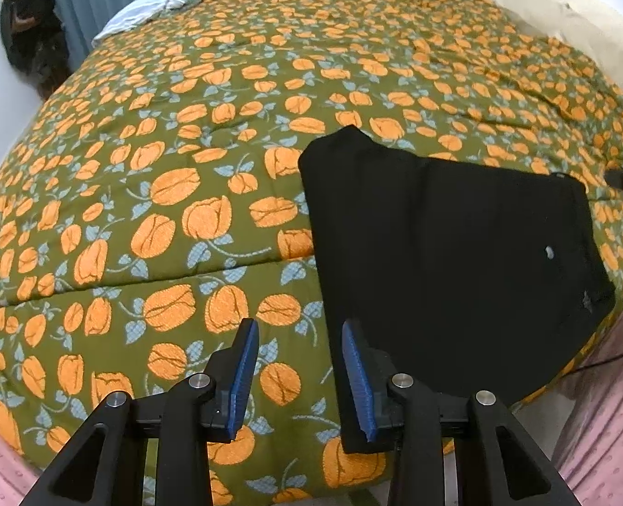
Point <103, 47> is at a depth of 634 mm.
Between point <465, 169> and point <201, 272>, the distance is 275 mm.
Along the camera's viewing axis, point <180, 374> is 168 mm out.
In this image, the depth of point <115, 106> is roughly 337 mm.
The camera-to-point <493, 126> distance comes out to 383 mm.
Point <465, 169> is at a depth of 256 mm.
